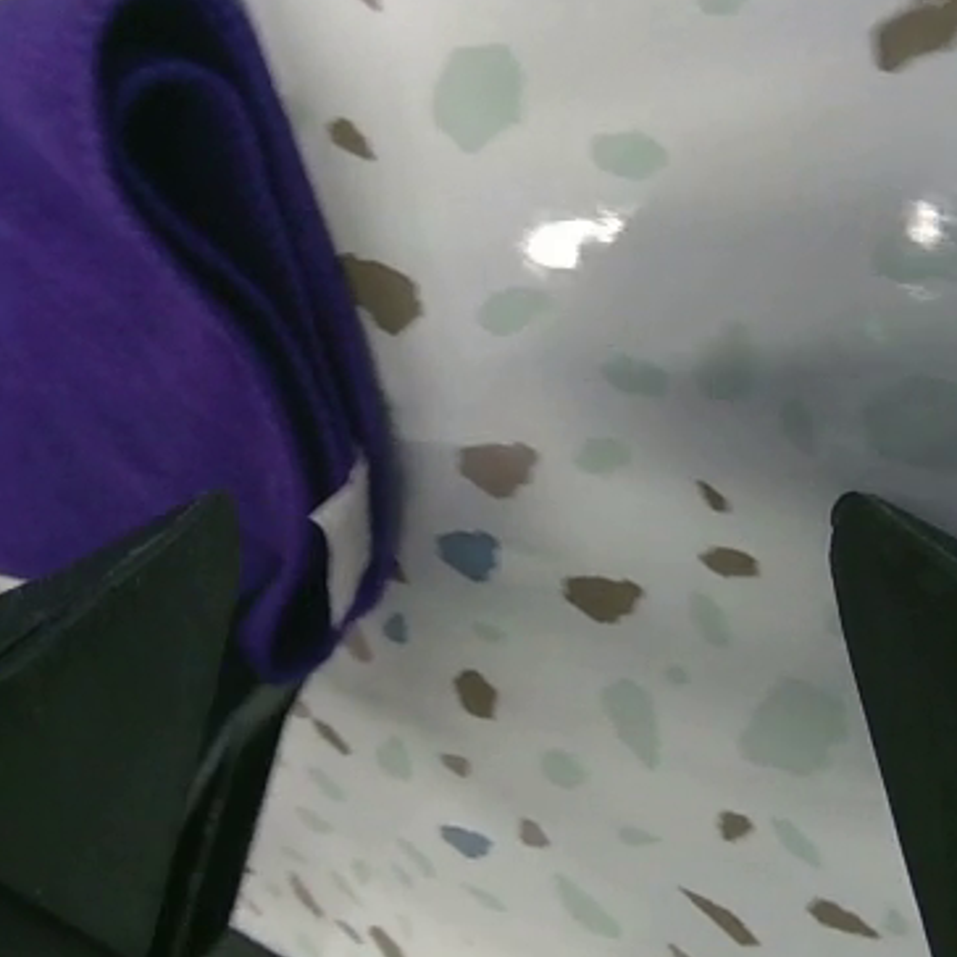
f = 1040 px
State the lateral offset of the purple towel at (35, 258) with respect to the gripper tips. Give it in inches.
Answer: Left: 4.4 inches.
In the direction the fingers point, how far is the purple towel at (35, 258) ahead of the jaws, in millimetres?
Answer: 89 millimetres.
